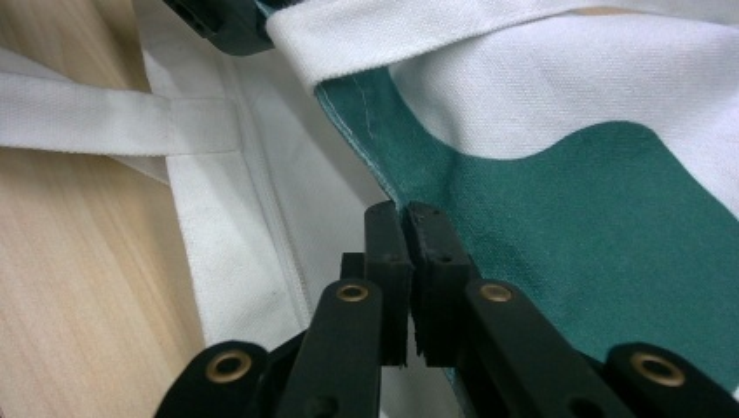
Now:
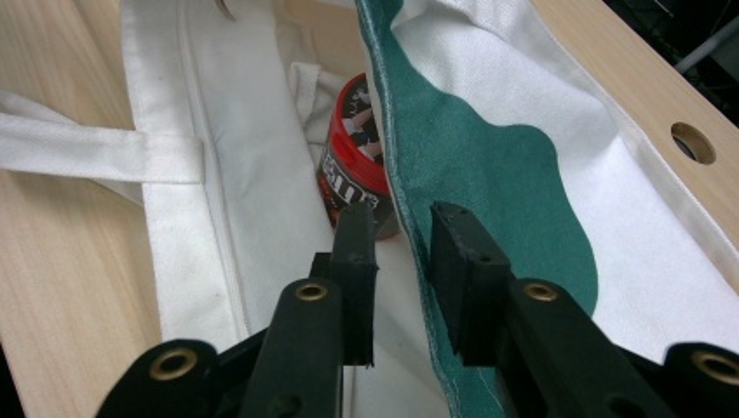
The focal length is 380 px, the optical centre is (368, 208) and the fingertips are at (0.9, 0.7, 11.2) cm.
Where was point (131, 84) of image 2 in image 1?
[145, 46]
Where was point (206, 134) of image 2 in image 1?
[240, 95]
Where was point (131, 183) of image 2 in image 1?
[152, 157]
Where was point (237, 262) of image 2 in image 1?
[296, 247]
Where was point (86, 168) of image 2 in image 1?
[93, 139]
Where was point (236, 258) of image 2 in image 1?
[293, 243]
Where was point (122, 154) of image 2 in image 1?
[139, 121]
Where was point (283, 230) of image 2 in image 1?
[345, 206]
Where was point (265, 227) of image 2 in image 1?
[324, 199]
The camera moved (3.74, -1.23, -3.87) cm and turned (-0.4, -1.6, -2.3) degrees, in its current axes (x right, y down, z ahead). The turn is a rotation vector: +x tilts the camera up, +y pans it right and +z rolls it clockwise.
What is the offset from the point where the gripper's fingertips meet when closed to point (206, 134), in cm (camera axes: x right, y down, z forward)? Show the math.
In image 1: (240, 95)
Lens distortion: small
Corrected for the turn = (240, 95) rotated by (0.4, 1.6, 2.3) degrees = (256, 88)
Shift in x = 256 − 206 = 50 px
Pixels from centre = 256 − 368 = -112 px
Depth = (focal length × move right − pixels from centre × move ahead) ÷ shift = (380 × 3.74 − (-112) × (-3.87)) ÷ 50 = (1421.2 − 433.44) ÷ 50 = 987.76 ÷ 50 = 19.8 cm
Right of the camera = (x − centre x) × depth ÷ focal length = (206 − 368) × 19.8 ÷ 380 = -8.4 cm
Down from the camera = (y − centre y) × depth ÷ focal length = (134 − 208) × 19.8 ÷ 380 = -3.9 cm
From the fingertips = (right, down, depth) − fingertips = (-8.4, -3.9, 19.8) − (0.9, 0.7, 11.2) = (-9.3, -4.6, 8.6) cm
Between the fingers? no
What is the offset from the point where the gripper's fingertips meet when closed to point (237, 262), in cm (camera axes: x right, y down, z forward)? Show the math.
In image 1: (296, 247)
Lens distortion: small
Corrected for the turn = (296, 247) rotated by (0.4, 1.6, 2.3) degrees = (306, 241)
Shift in x = 306 − 237 = 69 px
Pixels from centre = 306 − 368 = -62 px
Depth = (focal length × move right − pixels from centre × move ahead) ÷ shift = (380 × 3.74 − (-62) × (-3.87)) ÷ 69 = (1421.2 − 239.94) ÷ 69 = 1181.26 ÷ 69 = 17.1 cm
Right of the camera = (x − centre x) × depth ÷ focal length = (237 − 368) × 17.1 ÷ 380 = -5.9 cm
Down from the camera = (y − centre y) × depth ÷ focal length = (262 − 208) × 17.1 ÷ 380 = 2.4 cm
From the fingertips = (right, down, depth) − fingertips = (-5.9, 2.4, 17.1) − (0.9, 0.7, 11.2) = (-6.8, 1.7, 5.9) cm
Between the fingers? no
